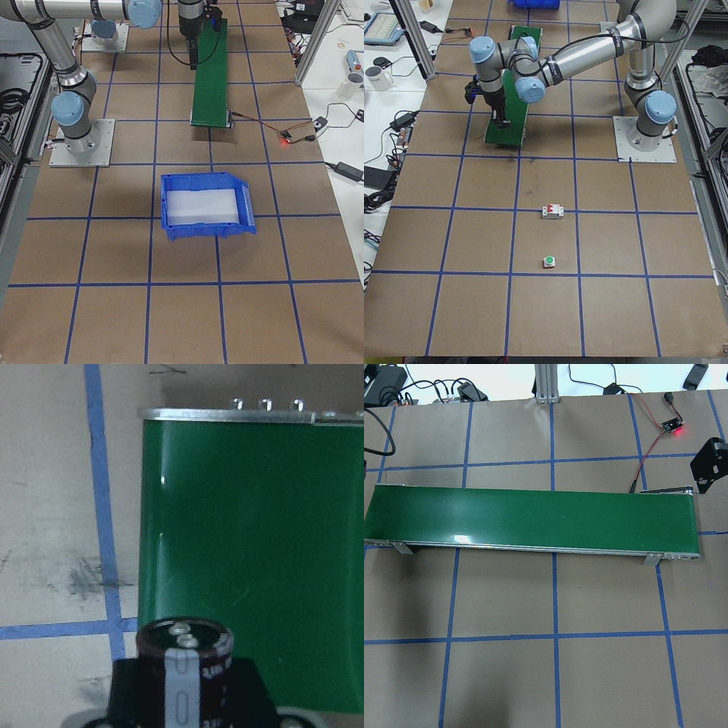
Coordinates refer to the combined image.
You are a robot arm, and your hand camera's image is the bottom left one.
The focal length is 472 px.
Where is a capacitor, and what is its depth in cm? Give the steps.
Location: (183, 685)
Edge pixels: (137, 689), (227, 689)
Span in the image = 227 − 137 = 90 px
True span ≈ 2.7 cm
Depth = focal length × true span ÷ span in the image = 472 × 2.7 ÷ 90 = 14.2 cm
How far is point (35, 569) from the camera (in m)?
0.320
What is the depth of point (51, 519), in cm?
31.1
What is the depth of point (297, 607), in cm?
23.8
